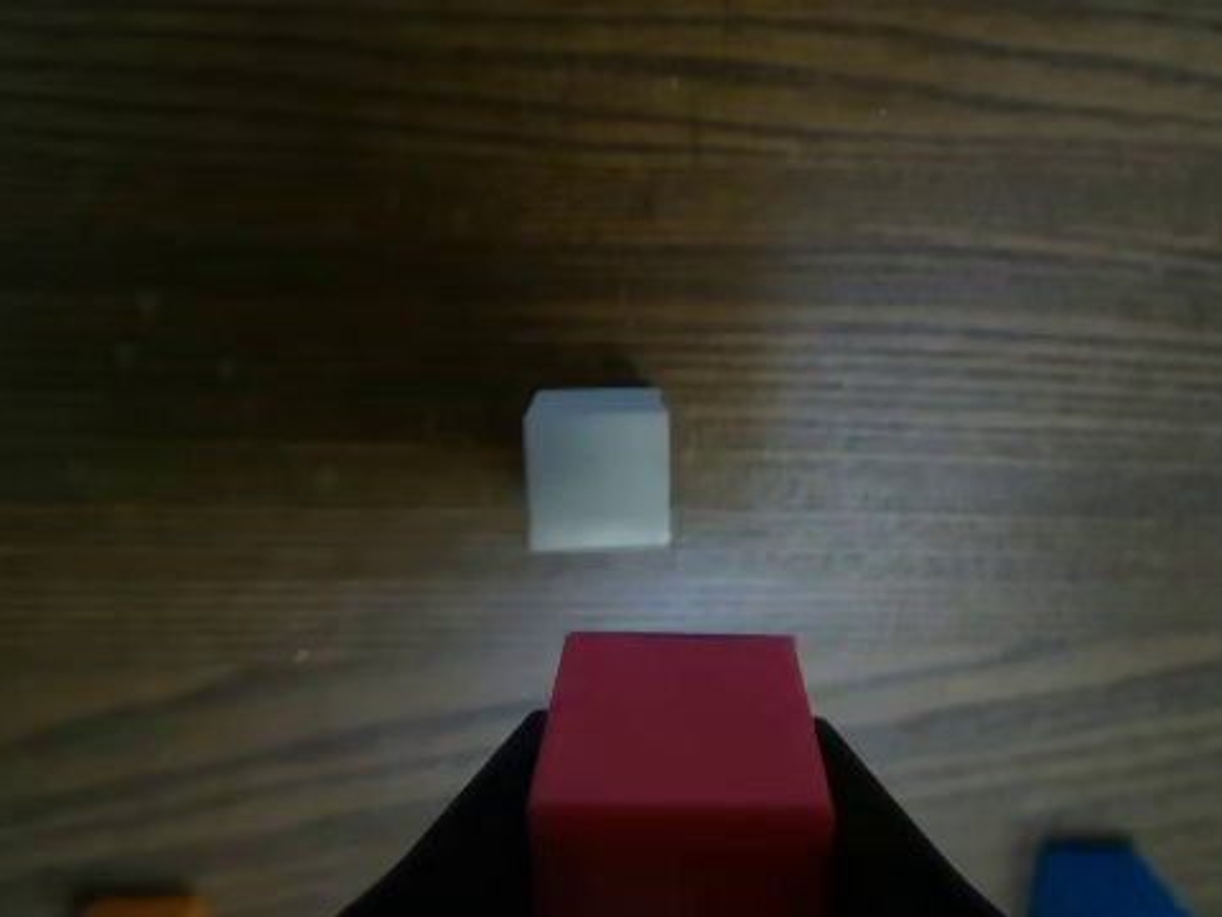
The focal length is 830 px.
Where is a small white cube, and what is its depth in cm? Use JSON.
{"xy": [596, 429], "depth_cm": 14.7}
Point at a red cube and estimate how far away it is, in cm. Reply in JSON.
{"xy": [681, 801], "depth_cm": 6.9}
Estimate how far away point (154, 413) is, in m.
0.167
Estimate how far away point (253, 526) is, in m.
0.174
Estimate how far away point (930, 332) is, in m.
0.176
